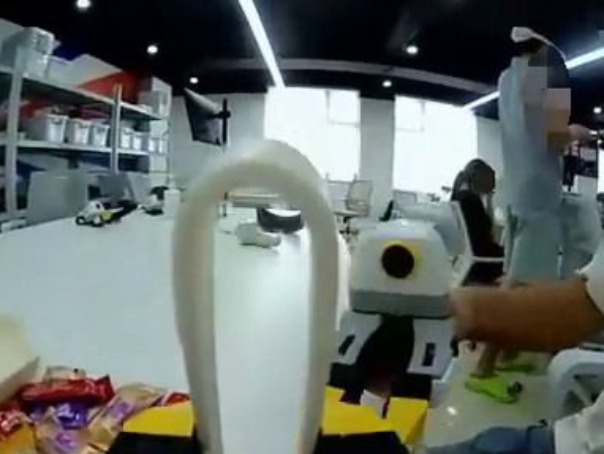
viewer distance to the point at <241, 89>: 5.8 m.
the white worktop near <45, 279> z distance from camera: 0.5 m.
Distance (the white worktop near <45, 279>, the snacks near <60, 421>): 0.4 m.
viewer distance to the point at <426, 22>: 3.2 m.
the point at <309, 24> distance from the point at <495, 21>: 2.3 m.
